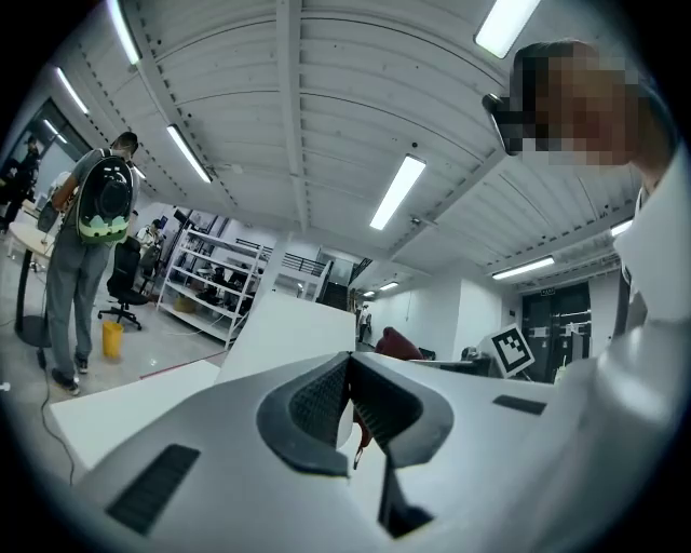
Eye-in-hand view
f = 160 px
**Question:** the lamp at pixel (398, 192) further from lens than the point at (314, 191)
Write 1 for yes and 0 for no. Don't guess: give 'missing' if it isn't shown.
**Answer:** 0

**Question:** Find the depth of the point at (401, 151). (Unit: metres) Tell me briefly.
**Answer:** Seen from the camera, the point at (401, 151) lies at a depth of 1.49 meters.

